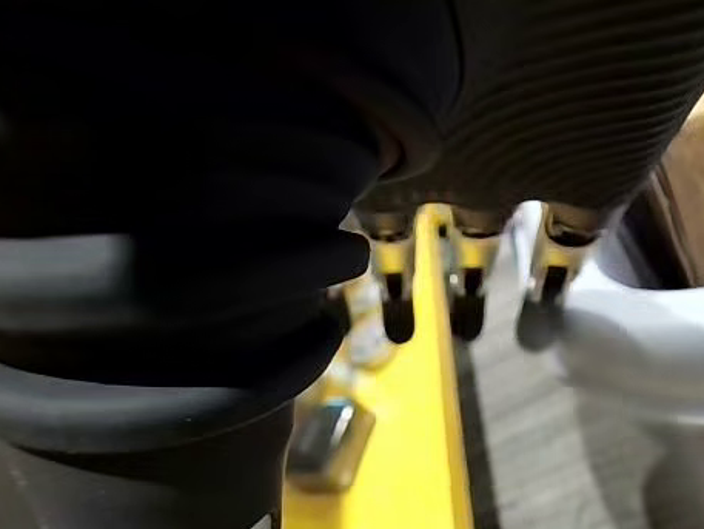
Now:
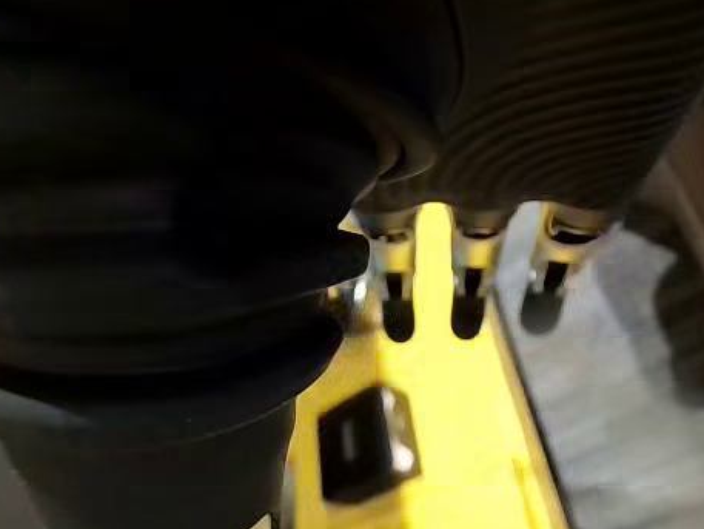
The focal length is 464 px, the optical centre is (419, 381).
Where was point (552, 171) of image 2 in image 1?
on the gripper
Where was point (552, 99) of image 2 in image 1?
on the gripper
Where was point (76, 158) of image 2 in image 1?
on the gripper
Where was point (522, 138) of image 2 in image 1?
on the gripper
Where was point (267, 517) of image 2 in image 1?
on the gripper
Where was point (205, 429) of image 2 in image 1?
on the gripper
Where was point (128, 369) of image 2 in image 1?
on the gripper
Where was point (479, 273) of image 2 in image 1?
on the gripper
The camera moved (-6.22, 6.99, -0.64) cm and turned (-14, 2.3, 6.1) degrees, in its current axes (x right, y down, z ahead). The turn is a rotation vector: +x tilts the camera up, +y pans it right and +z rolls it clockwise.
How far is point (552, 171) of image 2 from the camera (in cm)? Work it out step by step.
Match in image 1: it moves with the camera, so can't triangulate
Estimated depth ≈ 7.5 cm
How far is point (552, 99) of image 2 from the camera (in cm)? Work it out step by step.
Match in image 1: it moves with the camera, so can't triangulate
Estimated depth ≈ 6.0 cm
